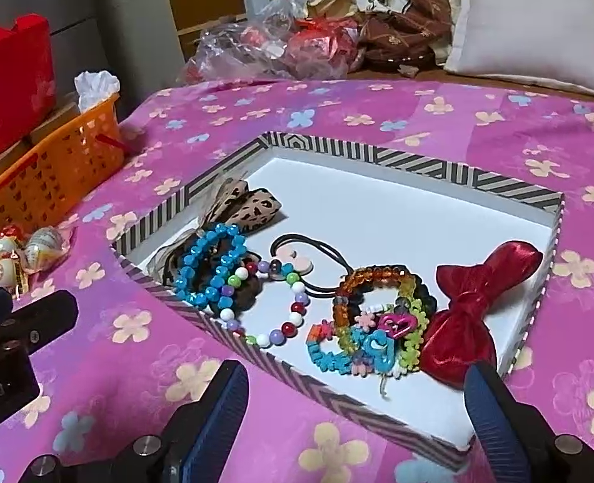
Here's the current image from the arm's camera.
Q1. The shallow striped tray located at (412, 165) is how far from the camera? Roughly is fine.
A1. 343 millimeters

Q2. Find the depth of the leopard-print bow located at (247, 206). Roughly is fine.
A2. 342 millimeters

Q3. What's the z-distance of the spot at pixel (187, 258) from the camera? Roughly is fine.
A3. 285 millimeters

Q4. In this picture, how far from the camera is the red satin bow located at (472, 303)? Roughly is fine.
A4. 215 millimeters

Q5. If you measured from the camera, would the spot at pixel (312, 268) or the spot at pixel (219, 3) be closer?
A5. the spot at pixel (312, 268)

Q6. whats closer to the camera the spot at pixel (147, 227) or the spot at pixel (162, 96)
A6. the spot at pixel (147, 227)

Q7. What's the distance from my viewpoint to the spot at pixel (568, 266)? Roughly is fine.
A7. 245 millimeters

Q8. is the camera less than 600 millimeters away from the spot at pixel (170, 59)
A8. no

